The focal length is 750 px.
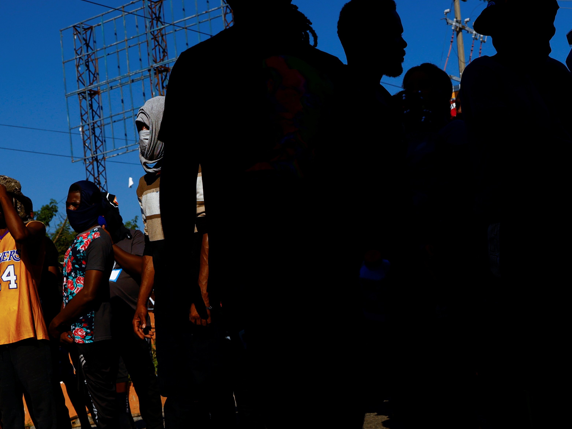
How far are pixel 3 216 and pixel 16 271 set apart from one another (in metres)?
0.42

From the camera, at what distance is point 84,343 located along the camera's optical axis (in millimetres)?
5156

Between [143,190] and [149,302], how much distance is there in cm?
106

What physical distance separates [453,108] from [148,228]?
643 cm

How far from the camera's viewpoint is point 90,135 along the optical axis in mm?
40998

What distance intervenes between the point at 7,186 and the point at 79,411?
2.64 metres

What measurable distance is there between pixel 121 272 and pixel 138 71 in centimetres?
3393

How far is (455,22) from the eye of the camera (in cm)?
3190

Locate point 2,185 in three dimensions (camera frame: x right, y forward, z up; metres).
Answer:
(-2.06, 5.37, 0.21)

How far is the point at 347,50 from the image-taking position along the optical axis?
3.16m

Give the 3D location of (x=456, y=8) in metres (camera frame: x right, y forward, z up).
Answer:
(7.17, 31.75, 8.69)

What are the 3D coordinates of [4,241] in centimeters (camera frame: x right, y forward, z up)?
(-207, 544, -20)

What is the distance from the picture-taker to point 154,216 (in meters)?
4.48

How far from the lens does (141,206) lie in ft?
15.3

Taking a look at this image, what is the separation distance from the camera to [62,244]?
42.8 metres

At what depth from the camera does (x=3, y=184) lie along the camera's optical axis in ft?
17.7

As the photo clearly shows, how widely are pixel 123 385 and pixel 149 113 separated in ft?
12.4

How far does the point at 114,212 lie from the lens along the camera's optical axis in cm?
599
